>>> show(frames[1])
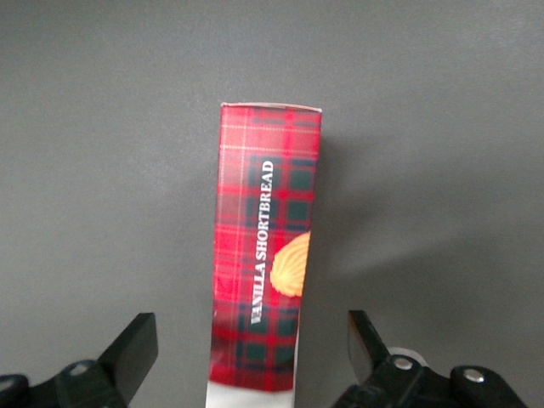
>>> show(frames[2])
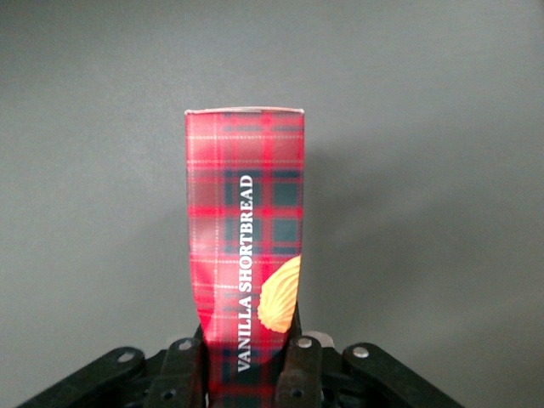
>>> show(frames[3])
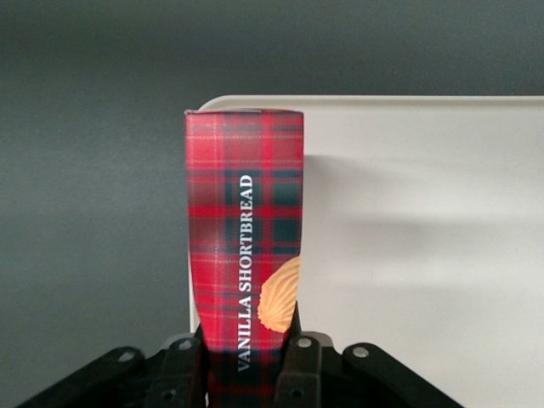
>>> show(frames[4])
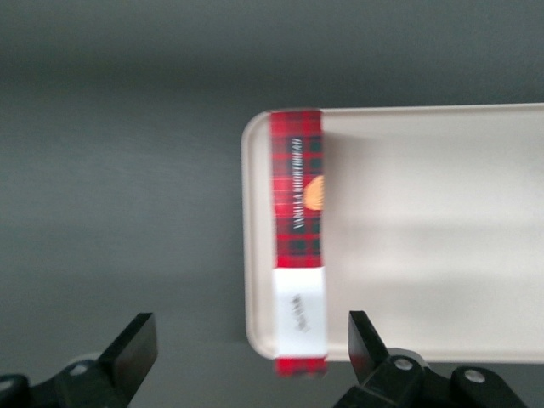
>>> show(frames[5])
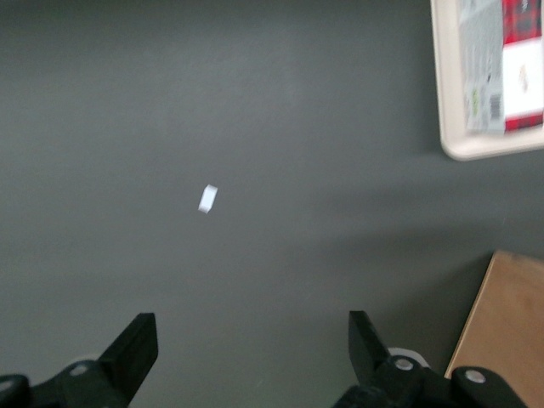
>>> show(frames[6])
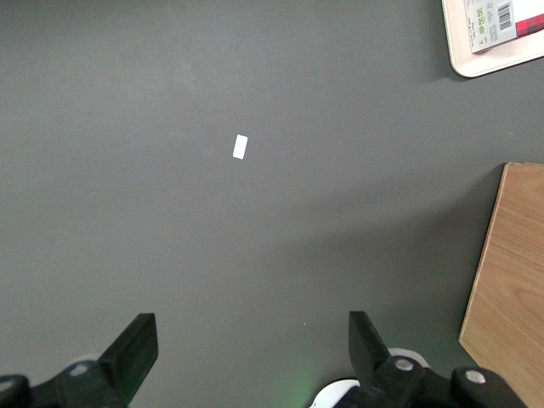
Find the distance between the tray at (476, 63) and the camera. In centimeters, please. By my estimate, the tray at (476, 63) is 51 centimeters from the camera.
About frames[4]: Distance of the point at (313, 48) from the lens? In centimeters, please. The point at (313, 48) sits 34 centimeters from the camera.
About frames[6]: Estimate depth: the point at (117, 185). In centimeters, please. Measured from the camera, the point at (117, 185) is 56 centimeters away.
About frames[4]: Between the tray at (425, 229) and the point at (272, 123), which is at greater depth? Between the tray at (425, 229) and the point at (272, 123), the object deeper in the scene is the tray at (425, 229).
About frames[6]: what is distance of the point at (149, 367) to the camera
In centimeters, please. The camera sees the point at (149, 367) at a depth of 14 centimeters.
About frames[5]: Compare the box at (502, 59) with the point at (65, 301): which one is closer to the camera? Comparing how far the box at (502, 59) and the point at (65, 301) are from the camera, the nearer is the box at (502, 59).
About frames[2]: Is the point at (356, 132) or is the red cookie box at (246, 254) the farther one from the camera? From the camera's viewpoint, the farther of the point at (356, 132) and the red cookie box at (246, 254) is the point at (356, 132).
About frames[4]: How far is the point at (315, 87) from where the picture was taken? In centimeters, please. The camera depth at the point at (315, 87) is 35 centimeters.
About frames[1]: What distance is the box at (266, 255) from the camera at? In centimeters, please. The z-distance from the camera to the box at (266, 255) is 13 centimeters.
